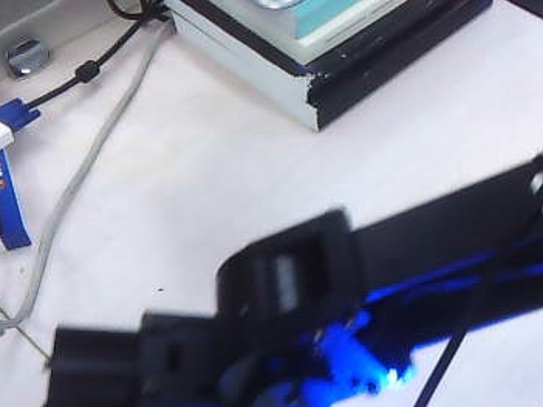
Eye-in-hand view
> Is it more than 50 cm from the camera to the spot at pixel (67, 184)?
Yes.
